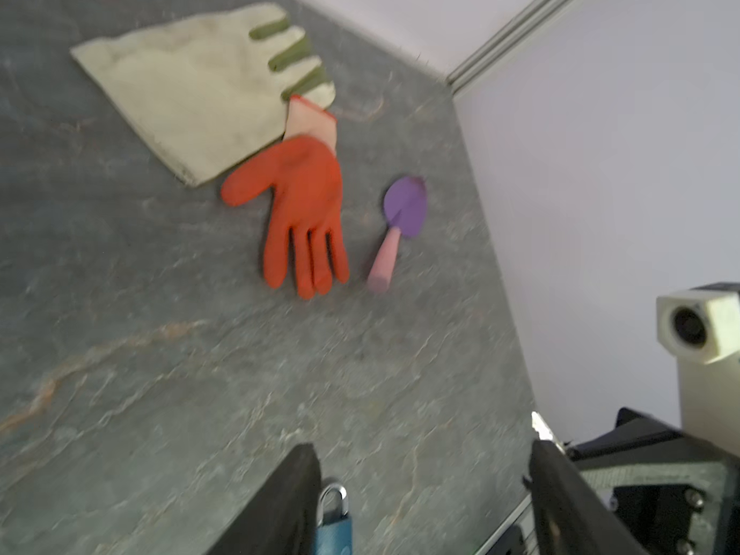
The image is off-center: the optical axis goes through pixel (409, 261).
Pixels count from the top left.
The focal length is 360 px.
Operator: Give three numbers, x, y, z, in cm: the position of the orange glove relative to the camera, with axes x right, y down, z forward.
Robot: -13.2, -9.3, 38.9
Operator: How would the fingertips need to move, in cm along the camera axes x right, y down, z forward, to reach the blue padlock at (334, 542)? Give x, y, z.
Robot: -7.1, 17.6, 21.6
